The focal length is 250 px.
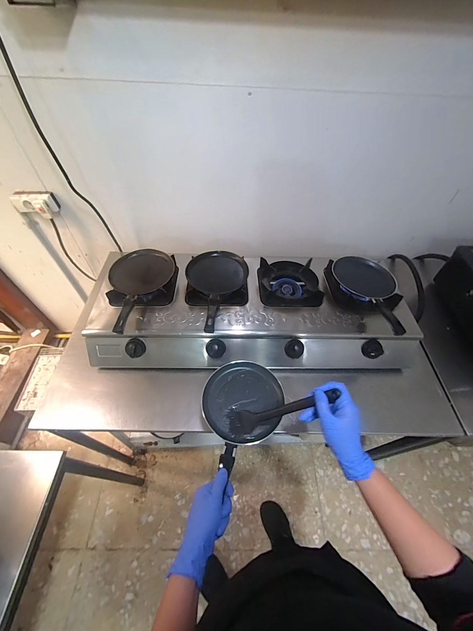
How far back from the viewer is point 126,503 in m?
1.129

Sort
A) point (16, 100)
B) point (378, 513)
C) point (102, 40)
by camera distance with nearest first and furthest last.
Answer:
1. point (378, 513)
2. point (102, 40)
3. point (16, 100)

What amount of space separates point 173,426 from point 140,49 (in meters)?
0.952

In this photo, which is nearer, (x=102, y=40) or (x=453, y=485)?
(x=102, y=40)

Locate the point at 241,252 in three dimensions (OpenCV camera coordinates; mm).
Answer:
(22, -284, 1137)

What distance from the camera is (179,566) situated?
36.1 cm

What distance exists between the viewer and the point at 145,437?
3.886 feet

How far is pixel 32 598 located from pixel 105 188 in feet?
5.016

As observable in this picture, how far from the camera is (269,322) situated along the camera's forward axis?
2.247 ft

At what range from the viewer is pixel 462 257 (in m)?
0.832

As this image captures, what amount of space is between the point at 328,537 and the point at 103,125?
1761 millimetres

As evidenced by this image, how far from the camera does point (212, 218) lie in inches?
41.19

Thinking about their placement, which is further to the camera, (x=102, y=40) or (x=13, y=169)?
(x=13, y=169)

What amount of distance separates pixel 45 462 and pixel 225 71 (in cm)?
107.2

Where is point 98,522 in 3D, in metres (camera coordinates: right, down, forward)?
(-0.593, 0.886, 1.089)

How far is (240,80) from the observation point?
0.695 m

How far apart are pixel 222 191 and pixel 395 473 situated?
1530mm

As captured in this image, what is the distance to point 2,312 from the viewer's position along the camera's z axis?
1357 millimetres

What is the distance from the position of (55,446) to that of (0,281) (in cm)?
85.7

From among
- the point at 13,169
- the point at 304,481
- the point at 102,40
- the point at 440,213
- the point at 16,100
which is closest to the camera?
the point at 102,40

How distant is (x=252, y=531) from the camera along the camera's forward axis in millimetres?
1105

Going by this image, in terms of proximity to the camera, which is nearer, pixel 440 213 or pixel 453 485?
pixel 440 213

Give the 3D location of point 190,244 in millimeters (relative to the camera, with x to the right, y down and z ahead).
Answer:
(-202, -311, 1115)
